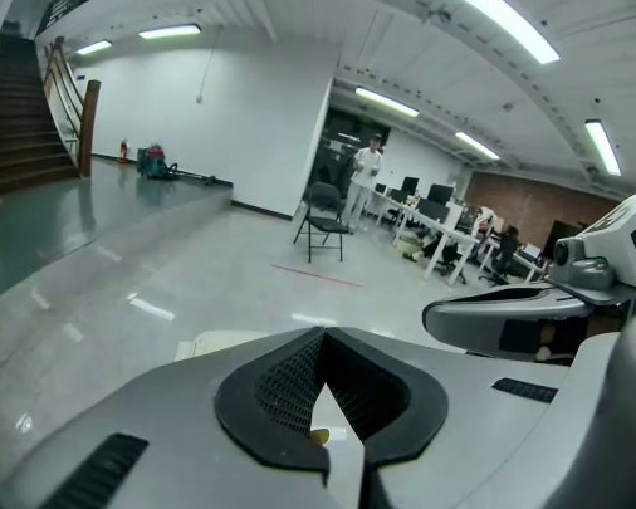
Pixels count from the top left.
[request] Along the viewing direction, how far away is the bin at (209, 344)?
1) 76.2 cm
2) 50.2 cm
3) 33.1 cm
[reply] 2
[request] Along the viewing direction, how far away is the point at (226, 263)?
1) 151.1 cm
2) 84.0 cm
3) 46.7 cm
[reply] 1
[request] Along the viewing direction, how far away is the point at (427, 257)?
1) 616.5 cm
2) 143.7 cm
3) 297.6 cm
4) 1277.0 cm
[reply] 3
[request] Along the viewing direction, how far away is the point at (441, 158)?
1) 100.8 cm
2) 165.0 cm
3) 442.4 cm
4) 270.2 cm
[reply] 3
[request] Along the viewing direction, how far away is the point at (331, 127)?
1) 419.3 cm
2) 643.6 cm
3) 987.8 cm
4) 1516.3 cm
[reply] 1
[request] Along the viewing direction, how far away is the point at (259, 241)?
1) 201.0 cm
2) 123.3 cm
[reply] 1
